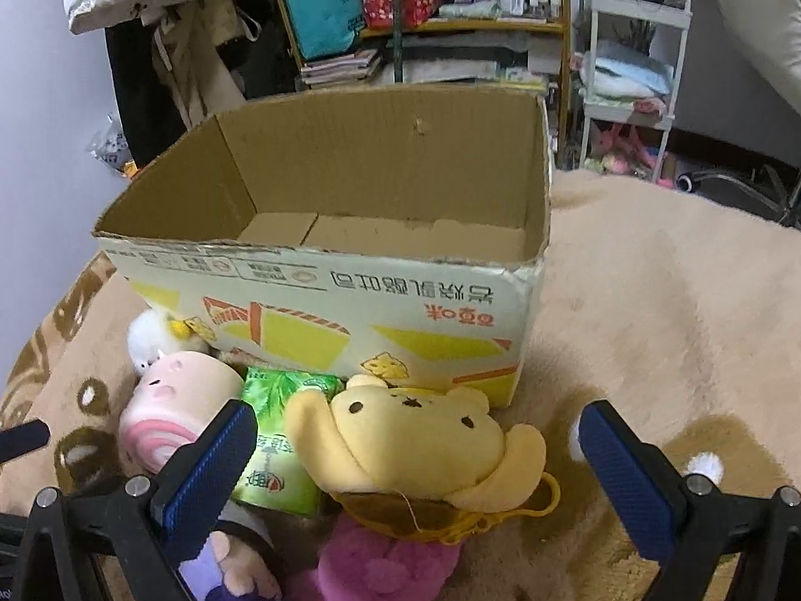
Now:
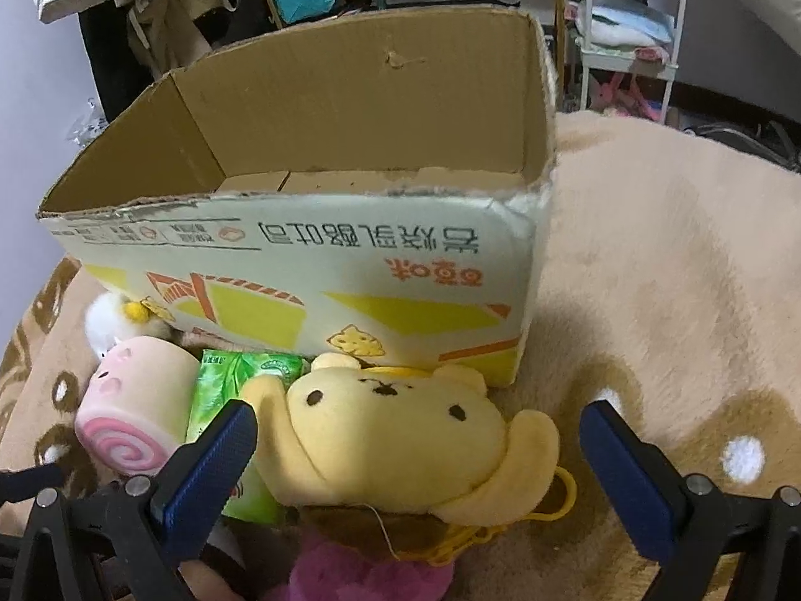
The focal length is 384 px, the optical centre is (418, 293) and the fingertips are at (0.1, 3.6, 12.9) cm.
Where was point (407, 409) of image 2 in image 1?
[429, 418]
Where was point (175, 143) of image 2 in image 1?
[216, 179]
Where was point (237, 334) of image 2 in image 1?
[276, 355]
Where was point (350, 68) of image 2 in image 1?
[382, 131]
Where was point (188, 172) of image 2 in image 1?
[226, 205]
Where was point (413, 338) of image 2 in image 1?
[435, 364]
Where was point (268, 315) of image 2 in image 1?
[313, 341]
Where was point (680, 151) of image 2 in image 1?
[663, 208]
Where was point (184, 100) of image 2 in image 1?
[226, 140]
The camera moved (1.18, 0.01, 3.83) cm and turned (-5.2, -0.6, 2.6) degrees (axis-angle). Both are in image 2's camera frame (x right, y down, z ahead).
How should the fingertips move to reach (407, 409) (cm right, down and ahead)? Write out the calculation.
In image 1: (429, 418)
Lens distortion: small
With the camera's turn undone = (429, 418) rotated by (5.2, 0.6, -2.6) degrees = (437, 380)
Disparity in x = 437 − 407 = 30 px
Pixels from centre = 437 − 418 = 19 px
Depth = (focal length × move right − pixels from centre × move ahead) ÷ disparity = (384 × 1.18 − 19 × 3.83) ÷ 30 = (453.12 − 72.77) ÷ 30 = 380.35 ÷ 30 = 12.7 cm
Right of the camera ≈ -0.4 cm
Down from the camera ≈ 4.0 cm
Offset = (right, down, depth) − fingertips = (-0.4, 4.0, 12.7) − (0.1, 3.6, 12.9) = (-0.5, 0.4, -0.2) cm
Between the fingers? yes
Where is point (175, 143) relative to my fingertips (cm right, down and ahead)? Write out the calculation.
In image 1: (216, 179)
Lens distortion: too large to triangulate
Depth by eye ≈ 22.1 cm
Right of the camera ≈ -17.6 cm
Down from the camera ≈ -10.8 cm
Offset = (right, down, depth) − fingertips = (-17.6, -10.8, 22.1) − (0.1, 3.6, 12.9) = (-17.7, -14.4, 9.2) cm
Between the fingers? no
